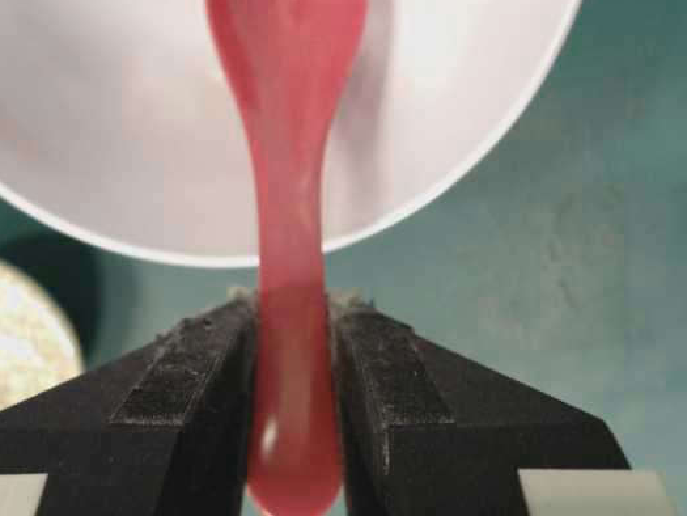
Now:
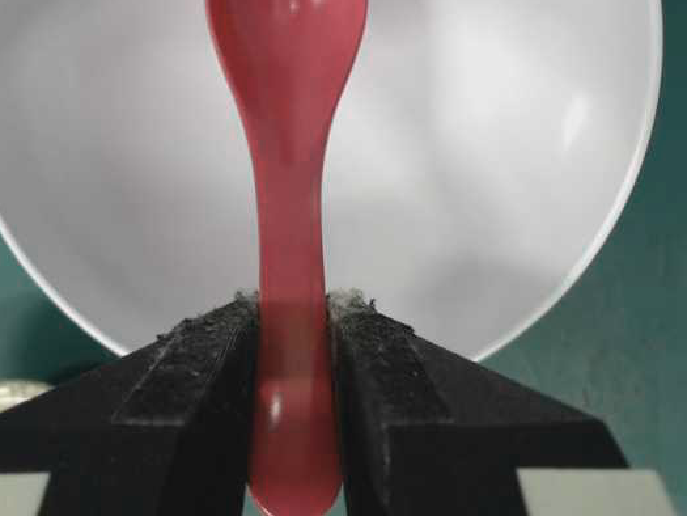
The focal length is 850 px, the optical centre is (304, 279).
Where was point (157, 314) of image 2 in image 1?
[81, 172]
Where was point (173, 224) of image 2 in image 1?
[98, 75]
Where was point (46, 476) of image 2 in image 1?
on the gripper
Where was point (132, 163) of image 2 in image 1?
[48, 8]
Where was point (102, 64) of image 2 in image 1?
out of view
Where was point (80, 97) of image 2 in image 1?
out of view
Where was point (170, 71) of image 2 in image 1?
out of view
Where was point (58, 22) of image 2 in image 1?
out of view
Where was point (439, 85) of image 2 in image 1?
out of view
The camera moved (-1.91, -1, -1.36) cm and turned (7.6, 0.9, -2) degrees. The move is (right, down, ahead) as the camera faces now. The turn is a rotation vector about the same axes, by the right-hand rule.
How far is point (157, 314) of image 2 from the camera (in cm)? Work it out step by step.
Match in image 1: (81, 172)
Lens distortion: small
Without the rotation = (81, 172) rotated by (-7.6, -0.9, 2) degrees = (70, 277)
Shift in x = 70 - 157 = -87 px
Pixels from centre = 70 - 304 = -234 px
Depth = (focal length * move right - pixels from centre * move ahead) / shift = (850 * (-1.91) - (-234) * (-1.36)) / (-87) = (-1623.5 - 318.24) / (-87) = -1941.74 / (-87) = 22.3 cm
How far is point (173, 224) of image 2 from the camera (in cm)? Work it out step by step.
Match in image 1: (98, 75)
Lens distortion: small
Without the rotation = (98, 75) rotated by (-7.6, -0.9, 2) degrees = (94, 184)
Shift in x = 94 - 173 = -79 px
Pixels from centre = 94 - 304 = -210 px
Depth = (focal length * move right - pixels from centre * move ahead) / shift = (850 * (-1.91) - (-210) * (-1.36)) / (-79) = (-1623.5 - 285.6) / (-79) = -1909.1 / (-79) = 24.2 cm
